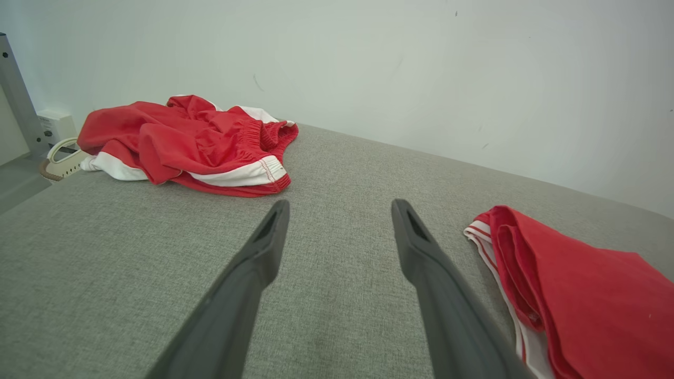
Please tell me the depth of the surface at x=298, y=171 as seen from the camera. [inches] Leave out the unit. 11.7
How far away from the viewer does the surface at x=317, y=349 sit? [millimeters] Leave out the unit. 155
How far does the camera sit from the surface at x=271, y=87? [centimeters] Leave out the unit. 59.4
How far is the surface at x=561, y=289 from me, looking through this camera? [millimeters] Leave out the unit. 184
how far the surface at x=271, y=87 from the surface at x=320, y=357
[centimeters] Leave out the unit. 59.1
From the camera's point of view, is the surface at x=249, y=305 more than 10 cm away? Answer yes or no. no
